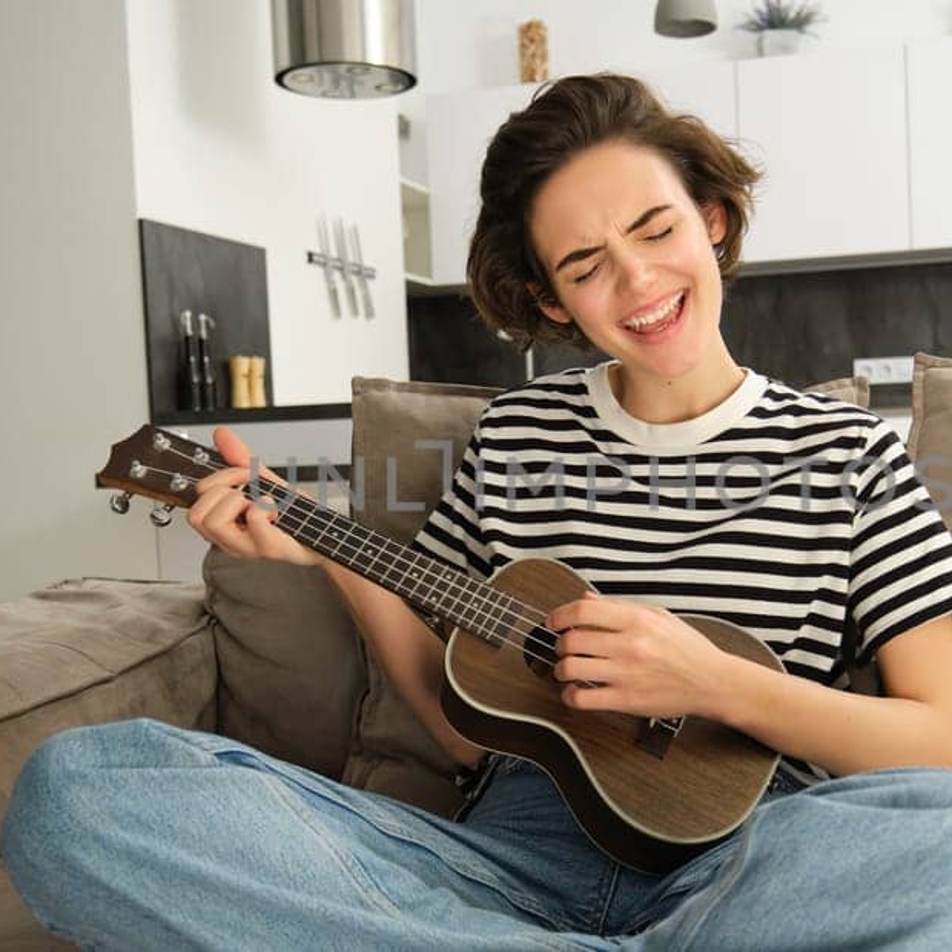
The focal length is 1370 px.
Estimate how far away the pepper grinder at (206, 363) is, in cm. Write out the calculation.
Opposite edges: (207, 314), (210, 403)
Real size ≈ 19.2 cm
Apparent size = √((210 − 207)² + (403 − 314)²) = 89 px
Depth = focal length × real size / apparent size = 1370 × 19.2 / 89 = 295.6 cm
